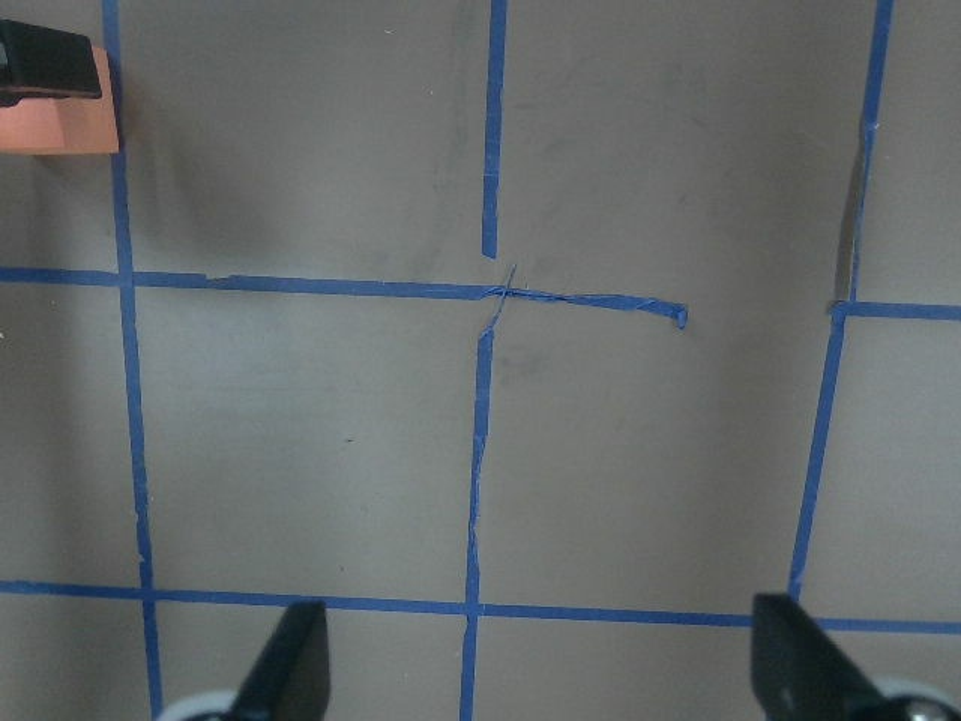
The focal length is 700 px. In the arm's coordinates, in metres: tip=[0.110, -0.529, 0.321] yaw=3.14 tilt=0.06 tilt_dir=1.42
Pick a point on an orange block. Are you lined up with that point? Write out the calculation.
Orange block: at (41, 126)
Spot straight below the gripper: (508, 369)
Error right in the image ≈ -0.262 m
Error up in the image ≈ 0.157 m
Image right, in the arm's axes = (cos(yaw), sin(yaw)) = (cos(3.14), sin(3.14)) = (-1.000, 0.002)
Image up, in the arm's axes = (-sin(yaw), cos(yaw)) = (-0.002, -1.000)
Move = error right × image right + error up × image up = -0.262 × (-1.000, 0.002) + 0.157 × (-0.002, -1.000) = (0.262, -0.158) m
Goal = tip + move = (0.110, -0.529) + (0.262, -0.158) = (0.372, -0.687) m
Distance to move = √(0.262² + (-0.158)²) = 0.306 m
Lined up (within 0.02 m)? 0.306 ≥ 0.02, so no
